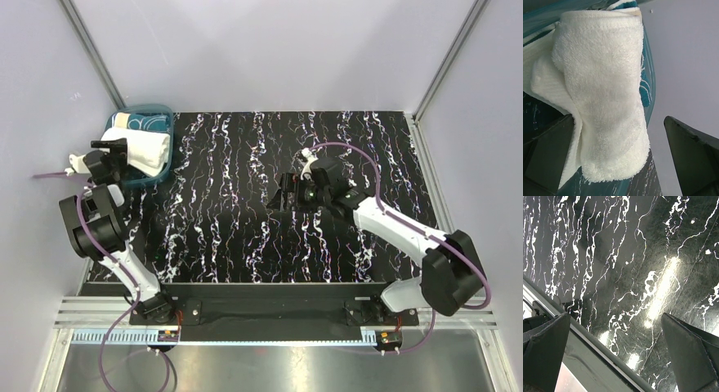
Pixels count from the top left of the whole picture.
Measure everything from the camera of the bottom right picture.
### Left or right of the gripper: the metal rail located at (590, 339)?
Left.

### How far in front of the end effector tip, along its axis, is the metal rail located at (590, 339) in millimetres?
94 millimetres.

